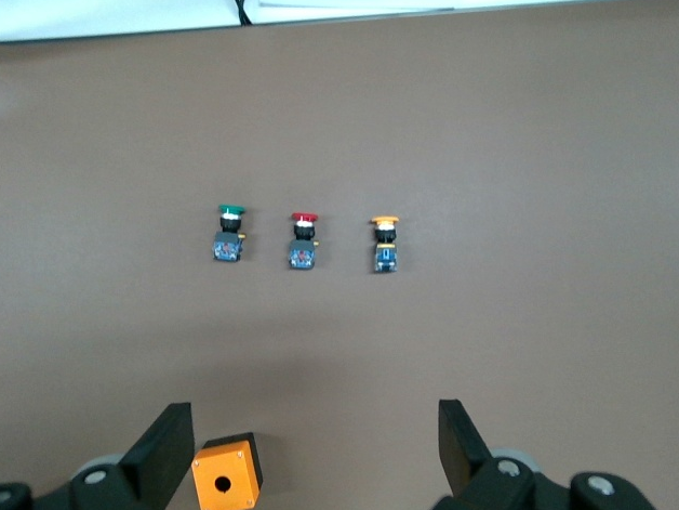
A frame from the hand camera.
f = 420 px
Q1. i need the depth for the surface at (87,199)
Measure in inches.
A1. 24.3 inches

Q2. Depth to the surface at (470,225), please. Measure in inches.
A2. 24.2 inches

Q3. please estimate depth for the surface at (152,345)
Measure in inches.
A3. 24.4 inches

